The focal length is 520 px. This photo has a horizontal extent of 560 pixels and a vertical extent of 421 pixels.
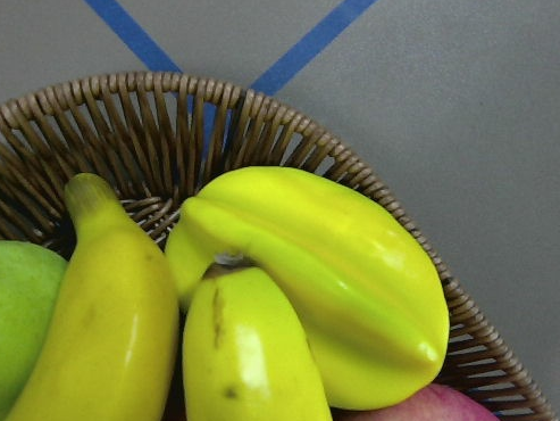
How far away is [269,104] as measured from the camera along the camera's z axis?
194 millimetres

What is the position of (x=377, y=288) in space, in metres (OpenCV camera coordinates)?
(0.031, 0.024, 0.165)

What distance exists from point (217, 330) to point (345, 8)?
0.548ft

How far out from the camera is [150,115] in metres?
0.20

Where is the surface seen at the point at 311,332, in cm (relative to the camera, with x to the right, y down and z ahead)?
(1.0, 3.8, 16.0)

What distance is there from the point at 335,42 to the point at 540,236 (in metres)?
0.13

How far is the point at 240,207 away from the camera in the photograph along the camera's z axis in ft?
0.58

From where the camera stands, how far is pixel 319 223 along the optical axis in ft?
0.57

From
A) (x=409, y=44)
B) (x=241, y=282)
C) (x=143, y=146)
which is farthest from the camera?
(x=409, y=44)

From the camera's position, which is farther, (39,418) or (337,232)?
(337,232)

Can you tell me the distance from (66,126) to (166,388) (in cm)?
10.4

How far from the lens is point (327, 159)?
0.20 m

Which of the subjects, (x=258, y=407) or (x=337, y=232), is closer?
(x=258, y=407)

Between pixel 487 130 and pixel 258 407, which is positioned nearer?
pixel 258 407

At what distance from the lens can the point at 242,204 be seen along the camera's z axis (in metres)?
0.18

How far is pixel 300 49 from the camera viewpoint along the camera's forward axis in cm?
23.7

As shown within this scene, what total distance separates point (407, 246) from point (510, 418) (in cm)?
8.8

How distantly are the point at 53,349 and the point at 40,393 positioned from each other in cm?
1.2

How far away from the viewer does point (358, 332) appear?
0.519 ft

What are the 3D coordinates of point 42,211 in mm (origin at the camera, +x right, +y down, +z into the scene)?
(-98, 0, 214)

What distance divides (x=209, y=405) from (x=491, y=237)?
0.540ft

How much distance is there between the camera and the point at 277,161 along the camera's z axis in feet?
0.67

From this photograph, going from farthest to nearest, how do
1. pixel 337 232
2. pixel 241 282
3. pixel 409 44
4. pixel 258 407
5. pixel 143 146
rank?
pixel 409 44
pixel 143 146
pixel 337 232
pixel 241 282
pixel 258 407
